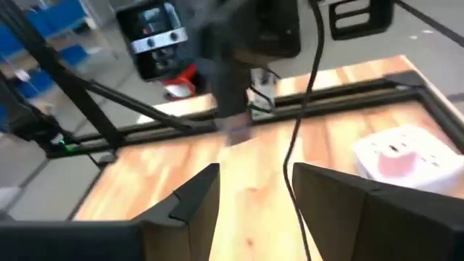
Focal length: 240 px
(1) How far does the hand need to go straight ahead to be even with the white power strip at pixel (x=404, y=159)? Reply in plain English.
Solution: Around 170 millimetres to go.
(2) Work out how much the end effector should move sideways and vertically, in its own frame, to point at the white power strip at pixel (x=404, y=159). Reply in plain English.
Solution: Go 208 millimetres right and 81 millimetres down.
